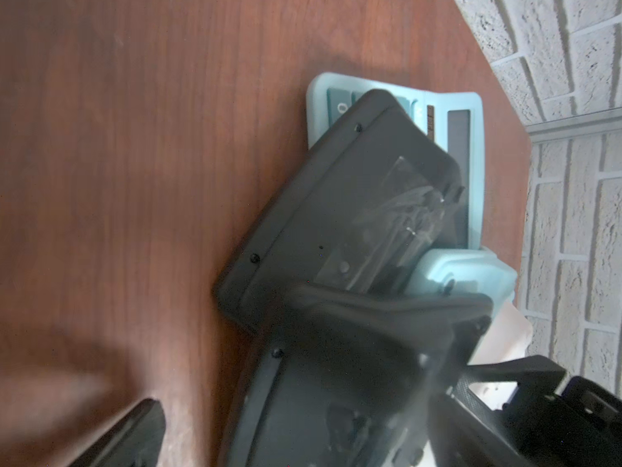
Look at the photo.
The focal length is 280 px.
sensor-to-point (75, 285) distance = 3 inches
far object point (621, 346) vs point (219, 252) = Point (621, 346)
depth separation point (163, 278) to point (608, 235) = 18 inches
